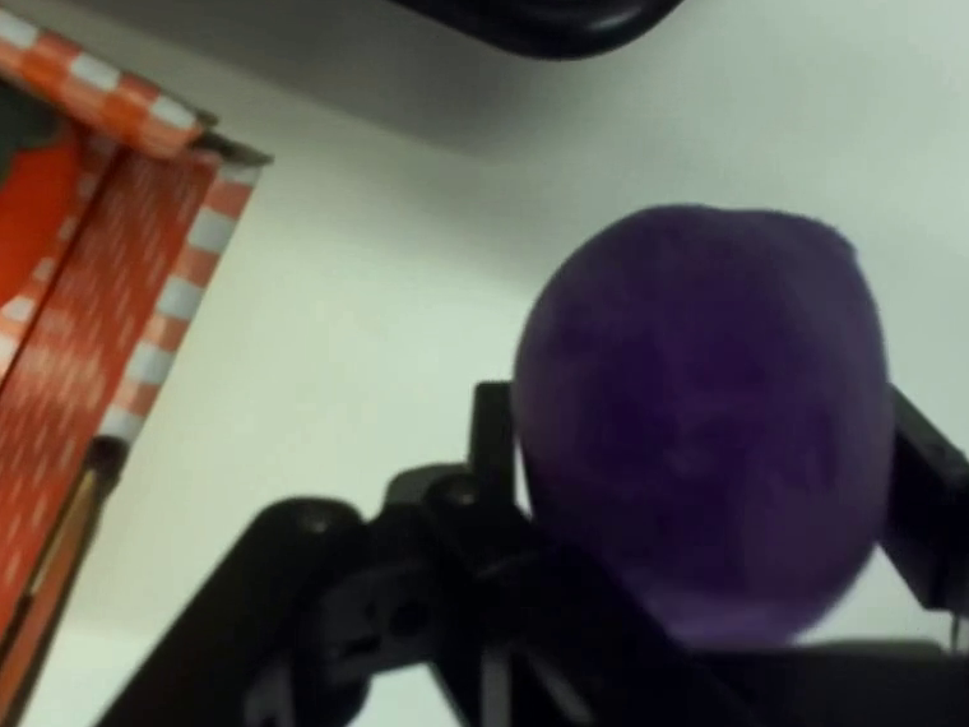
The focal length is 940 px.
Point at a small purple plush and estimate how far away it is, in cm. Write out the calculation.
Location: (704, 299)
Endpoints: (517, 427), (891, 427)
Span in the image = 891 − 517 = 374 px
Real span ≈ 5.2 cm
Distance from the camera = focal length × real span ÷ span in the image = 940 × 5.2 ÷ 374 = 13.1 cm
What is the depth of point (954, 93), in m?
0.23
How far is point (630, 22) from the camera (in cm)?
19.4
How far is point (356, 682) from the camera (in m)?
0.12
